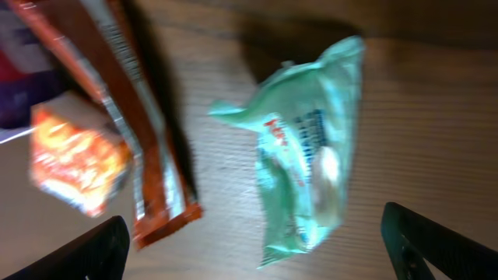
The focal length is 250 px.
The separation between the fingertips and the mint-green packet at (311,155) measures 4.5 centimetres.
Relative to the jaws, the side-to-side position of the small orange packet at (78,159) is 9.9 centimetres left.
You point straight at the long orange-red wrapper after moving 5.9 centimetres left and 3.1 centimetres up.
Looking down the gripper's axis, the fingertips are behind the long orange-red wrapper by 5.3 centimetres.
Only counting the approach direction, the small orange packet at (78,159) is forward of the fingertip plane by 5.6 centimetres.
